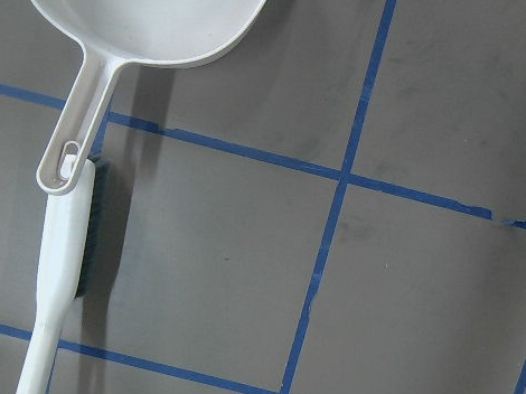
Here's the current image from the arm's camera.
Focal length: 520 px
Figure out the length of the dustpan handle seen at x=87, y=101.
Approximately 12.6 centimetres.
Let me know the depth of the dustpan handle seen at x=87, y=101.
43.9 centimetres or so.
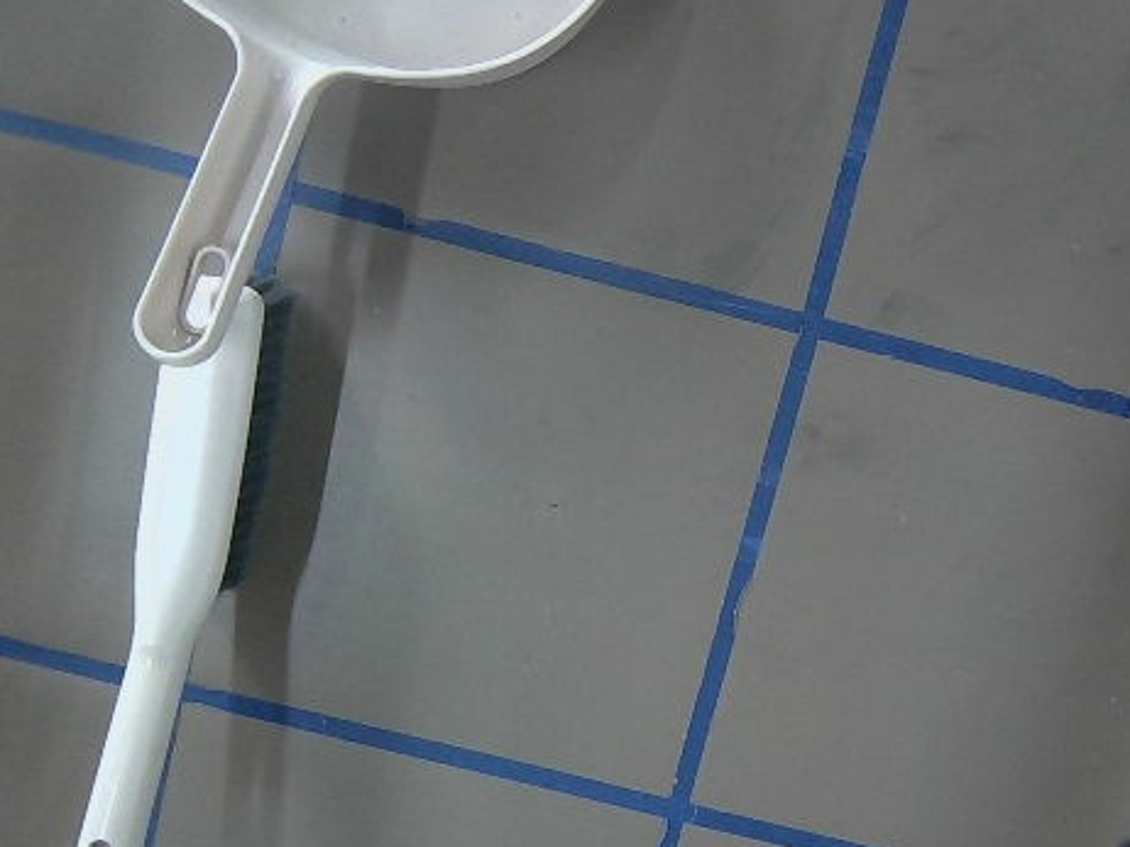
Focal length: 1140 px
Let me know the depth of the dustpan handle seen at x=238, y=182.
43.5 centimetres or so.
